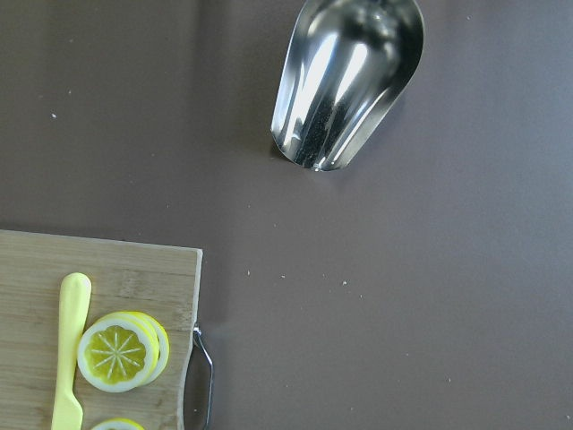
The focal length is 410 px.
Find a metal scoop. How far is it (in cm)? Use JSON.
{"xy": [354, 49], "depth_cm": 32.4}
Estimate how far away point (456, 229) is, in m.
0.350
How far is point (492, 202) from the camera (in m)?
0.351
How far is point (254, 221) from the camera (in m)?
0.347
